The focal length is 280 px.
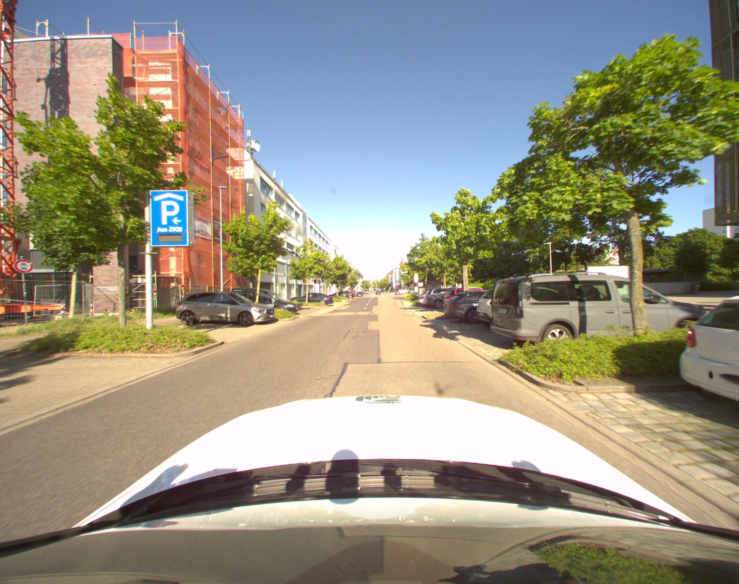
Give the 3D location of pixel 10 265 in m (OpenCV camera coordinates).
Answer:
(-17.91, -1.23, 13.60)

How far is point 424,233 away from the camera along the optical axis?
38.0 metres

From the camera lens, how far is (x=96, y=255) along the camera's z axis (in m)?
10.9

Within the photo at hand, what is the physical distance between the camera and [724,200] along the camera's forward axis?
17.5m

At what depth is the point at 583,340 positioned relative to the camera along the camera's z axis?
5.12 meters

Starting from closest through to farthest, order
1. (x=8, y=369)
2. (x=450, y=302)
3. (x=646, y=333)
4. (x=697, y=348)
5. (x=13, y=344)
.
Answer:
(x=697, y=348) < (x=646, y=333) < (x=8, y=369) < (x=13, y=344) < (x=450, y=302)

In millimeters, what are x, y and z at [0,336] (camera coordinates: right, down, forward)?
(-11550, 1388, 8538)

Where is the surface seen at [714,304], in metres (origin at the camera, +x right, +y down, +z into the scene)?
(4.24, 0.17, 3.45)

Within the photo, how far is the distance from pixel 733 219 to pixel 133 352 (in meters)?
30.5

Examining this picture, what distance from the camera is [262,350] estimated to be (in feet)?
23.9

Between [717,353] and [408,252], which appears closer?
[717,353]

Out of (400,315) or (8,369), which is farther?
(400,315)

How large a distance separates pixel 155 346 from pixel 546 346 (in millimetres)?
9146

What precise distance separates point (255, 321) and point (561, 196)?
1230 centimetres

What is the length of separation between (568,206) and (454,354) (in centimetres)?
368

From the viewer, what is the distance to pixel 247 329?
11.3 m

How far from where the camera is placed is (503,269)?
41.7 m

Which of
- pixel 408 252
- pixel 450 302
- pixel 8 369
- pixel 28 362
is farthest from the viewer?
pixel 408 252

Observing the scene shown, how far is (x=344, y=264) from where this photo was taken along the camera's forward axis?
159ft

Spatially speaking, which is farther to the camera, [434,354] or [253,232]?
[253,232]

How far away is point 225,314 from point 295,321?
10.6 feet

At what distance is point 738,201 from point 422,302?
66.3ft

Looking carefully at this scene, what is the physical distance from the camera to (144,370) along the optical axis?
562cm
